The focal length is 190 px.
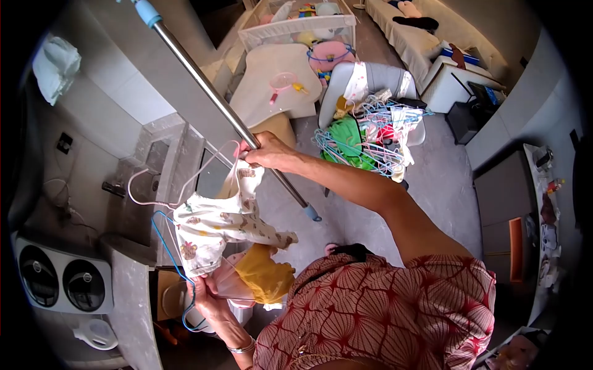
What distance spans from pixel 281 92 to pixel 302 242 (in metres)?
1.100

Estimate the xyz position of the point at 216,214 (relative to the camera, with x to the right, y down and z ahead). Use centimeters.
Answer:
(-14.5, 5.3, 31.9)

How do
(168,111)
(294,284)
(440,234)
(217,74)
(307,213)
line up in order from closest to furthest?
(440,234), (294,284), (307,213), (168,111), (217,74)

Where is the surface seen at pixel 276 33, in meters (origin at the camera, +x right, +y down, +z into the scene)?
(-0.203, -1.501, 1.438)

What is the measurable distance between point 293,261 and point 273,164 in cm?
110.4

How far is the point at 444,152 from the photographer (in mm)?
1269

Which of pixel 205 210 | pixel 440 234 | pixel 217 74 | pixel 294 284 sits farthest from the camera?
pixel 217 74

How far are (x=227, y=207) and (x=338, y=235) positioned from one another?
3.518ft

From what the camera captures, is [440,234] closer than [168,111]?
Yes

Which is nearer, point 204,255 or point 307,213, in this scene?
point 204,255

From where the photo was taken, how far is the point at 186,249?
0.266m

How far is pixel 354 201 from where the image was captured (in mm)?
333

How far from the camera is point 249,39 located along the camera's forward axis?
58.65 inches

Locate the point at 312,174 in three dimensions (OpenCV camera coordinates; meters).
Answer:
(0.027, -0.018, 0.340)

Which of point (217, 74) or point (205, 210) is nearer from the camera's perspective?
point (205, 210)

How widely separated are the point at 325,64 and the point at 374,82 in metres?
0.677

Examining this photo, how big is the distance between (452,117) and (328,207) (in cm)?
139.3

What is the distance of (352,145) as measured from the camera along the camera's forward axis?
0.811 metres

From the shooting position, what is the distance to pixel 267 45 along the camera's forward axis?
154.9cm

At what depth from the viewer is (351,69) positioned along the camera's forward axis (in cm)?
80.1

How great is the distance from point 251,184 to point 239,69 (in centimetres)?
183.6

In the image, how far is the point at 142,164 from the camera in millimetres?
780

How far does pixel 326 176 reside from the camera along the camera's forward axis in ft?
1.097
